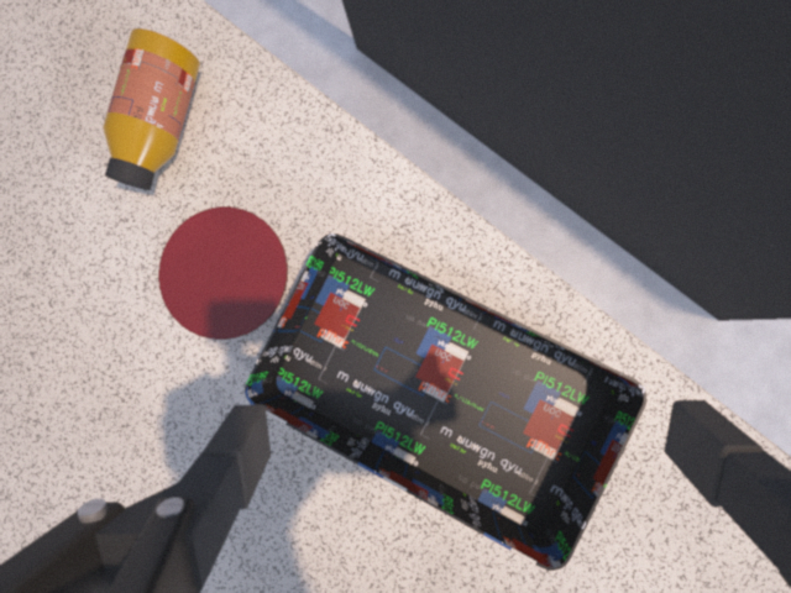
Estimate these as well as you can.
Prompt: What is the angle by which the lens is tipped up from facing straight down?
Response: 7 deg

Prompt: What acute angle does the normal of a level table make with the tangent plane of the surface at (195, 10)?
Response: 90 deg

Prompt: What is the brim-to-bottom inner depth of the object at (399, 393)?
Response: 5.0 centimetres

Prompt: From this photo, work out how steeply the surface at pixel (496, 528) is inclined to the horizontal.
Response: 90 deg

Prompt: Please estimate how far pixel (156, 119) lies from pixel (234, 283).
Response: 12.6 centimetres

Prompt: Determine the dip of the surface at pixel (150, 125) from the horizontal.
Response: 47 deg

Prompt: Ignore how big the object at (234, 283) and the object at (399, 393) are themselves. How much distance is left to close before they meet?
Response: 2.2 centimetres

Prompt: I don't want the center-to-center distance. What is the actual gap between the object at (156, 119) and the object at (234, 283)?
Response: 3.2 centimetres

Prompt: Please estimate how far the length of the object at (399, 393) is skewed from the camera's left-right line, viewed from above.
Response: 27 deg

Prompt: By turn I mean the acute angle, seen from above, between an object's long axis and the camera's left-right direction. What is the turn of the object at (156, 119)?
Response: 75 deg

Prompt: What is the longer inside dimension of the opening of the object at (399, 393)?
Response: 21.4 centimetres

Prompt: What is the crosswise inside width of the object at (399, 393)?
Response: 11.8 centimetres

